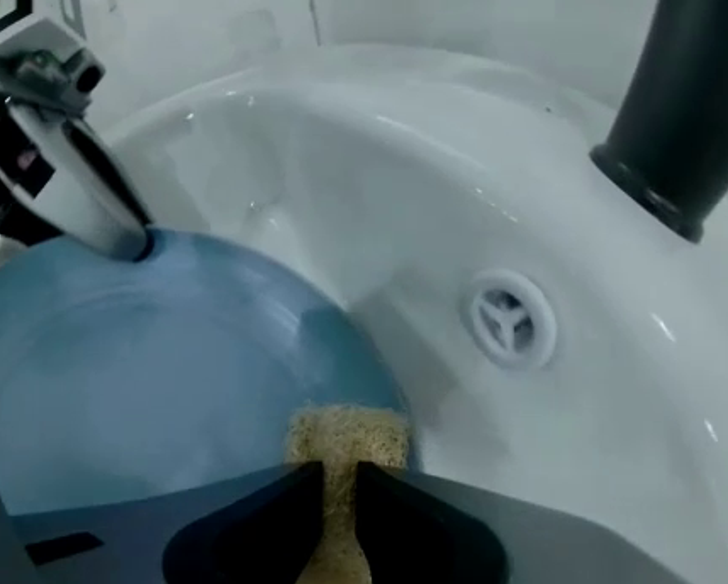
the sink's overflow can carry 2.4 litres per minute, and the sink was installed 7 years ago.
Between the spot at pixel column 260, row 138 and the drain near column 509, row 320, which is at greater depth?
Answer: the spot at pixel column 260, row 138
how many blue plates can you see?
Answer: there's one blue plate.
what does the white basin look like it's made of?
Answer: it looks like it's made of glazed ceramic.
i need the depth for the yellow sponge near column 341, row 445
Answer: 10.7 cm
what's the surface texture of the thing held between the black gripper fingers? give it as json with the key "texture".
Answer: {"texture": "rough and fibrous"}
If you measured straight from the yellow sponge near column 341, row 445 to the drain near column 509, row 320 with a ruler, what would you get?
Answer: 9.2 cm
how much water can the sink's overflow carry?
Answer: it can carry 2.4 litres per minute.
